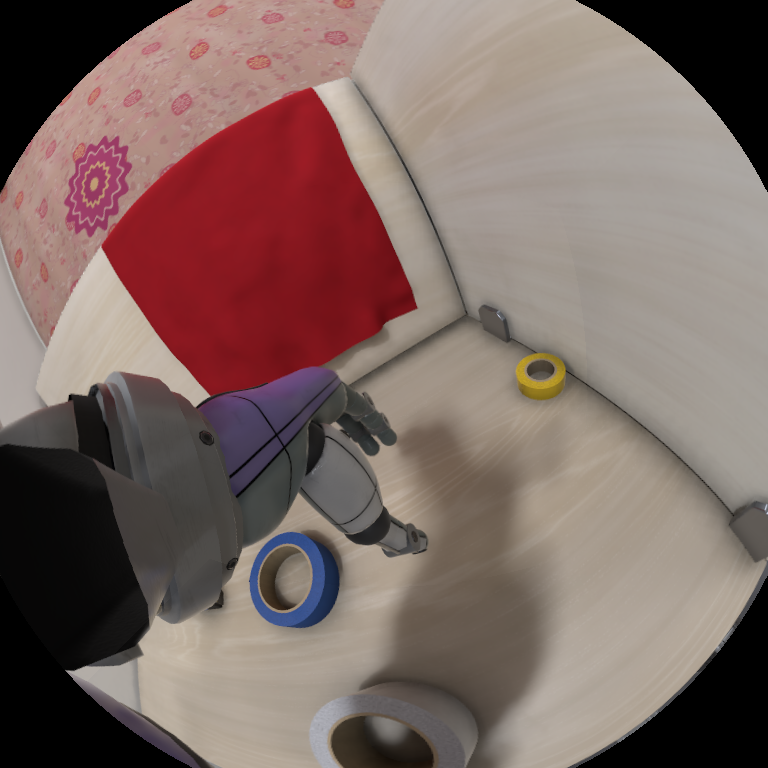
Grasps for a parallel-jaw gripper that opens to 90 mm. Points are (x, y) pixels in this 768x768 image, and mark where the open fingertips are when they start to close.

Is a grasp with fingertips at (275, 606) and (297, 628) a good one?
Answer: No

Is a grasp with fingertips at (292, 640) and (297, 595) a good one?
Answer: Yes

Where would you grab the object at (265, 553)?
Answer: [[282, 633], [290, 601]]

